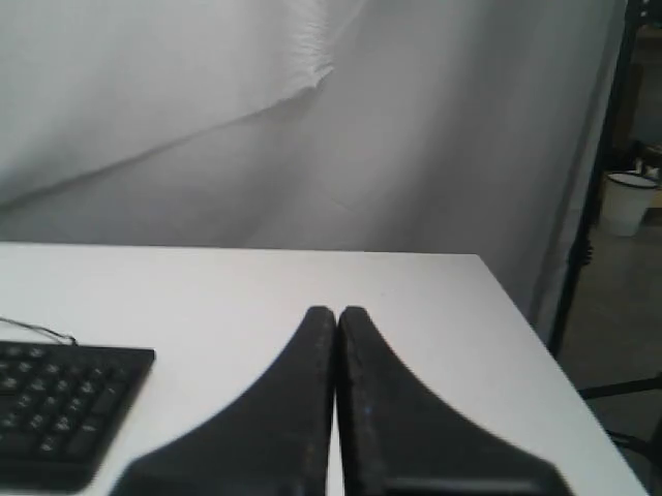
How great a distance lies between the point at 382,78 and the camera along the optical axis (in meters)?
0.839

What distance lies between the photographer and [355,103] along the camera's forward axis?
2.815ft

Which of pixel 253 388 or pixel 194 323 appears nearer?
pixel 253 388

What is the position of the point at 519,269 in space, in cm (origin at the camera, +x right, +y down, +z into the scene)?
(36.7, 8.2, 99.0)

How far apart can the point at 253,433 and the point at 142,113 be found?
863 millimetres

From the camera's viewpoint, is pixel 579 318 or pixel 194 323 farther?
pixel 579 318

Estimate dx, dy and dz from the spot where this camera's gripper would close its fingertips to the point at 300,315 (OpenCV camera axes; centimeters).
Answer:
(-3.5, 6.7, 45.4)

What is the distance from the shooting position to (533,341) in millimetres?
564

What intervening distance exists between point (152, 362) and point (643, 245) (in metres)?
3.121

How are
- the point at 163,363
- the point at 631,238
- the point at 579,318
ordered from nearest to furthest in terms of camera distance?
the point at 163,363 → the point at 579,318 → the point at 631,238

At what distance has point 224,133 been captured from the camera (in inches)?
34.52

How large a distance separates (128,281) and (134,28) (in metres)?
0.410

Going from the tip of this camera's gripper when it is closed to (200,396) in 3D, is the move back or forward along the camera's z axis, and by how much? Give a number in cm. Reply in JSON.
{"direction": "forward", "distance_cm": 32.7}

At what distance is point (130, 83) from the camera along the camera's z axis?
82.1 centimetres

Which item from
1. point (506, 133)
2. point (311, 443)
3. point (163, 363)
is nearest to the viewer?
point (311, 443)

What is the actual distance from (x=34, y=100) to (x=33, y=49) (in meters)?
0.080

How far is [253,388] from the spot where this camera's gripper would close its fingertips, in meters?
0.044

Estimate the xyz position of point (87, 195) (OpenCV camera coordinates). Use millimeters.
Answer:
(-422, -54, 894)

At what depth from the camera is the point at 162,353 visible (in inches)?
19.50

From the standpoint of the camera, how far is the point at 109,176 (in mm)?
885

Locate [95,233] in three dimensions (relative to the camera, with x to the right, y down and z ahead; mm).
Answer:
(-423, 12, 926)

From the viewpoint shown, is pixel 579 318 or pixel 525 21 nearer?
pixel 525 21

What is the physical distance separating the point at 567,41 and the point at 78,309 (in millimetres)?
791

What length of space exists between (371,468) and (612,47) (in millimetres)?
943

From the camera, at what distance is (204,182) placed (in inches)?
35.93

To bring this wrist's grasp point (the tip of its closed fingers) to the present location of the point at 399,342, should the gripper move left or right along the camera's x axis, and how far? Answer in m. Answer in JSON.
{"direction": "right", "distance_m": 0.073}

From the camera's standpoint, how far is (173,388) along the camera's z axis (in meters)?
0.454
